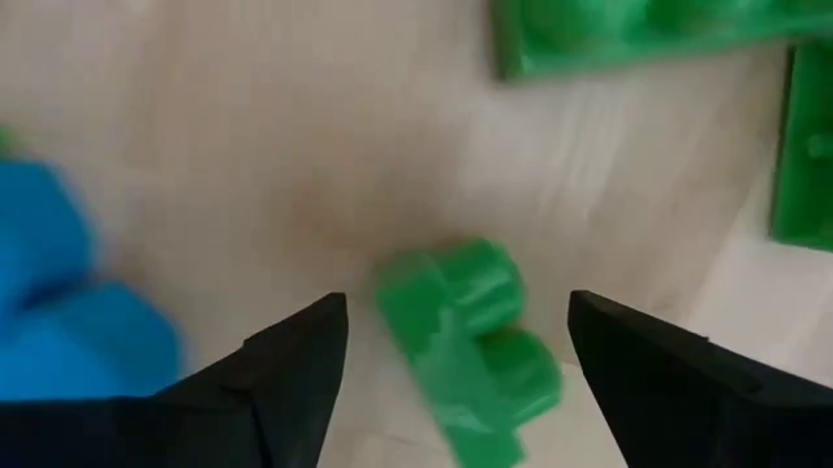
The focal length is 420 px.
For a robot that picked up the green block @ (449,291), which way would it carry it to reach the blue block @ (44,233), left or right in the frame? left
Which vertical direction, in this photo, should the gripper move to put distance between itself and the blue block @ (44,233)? down
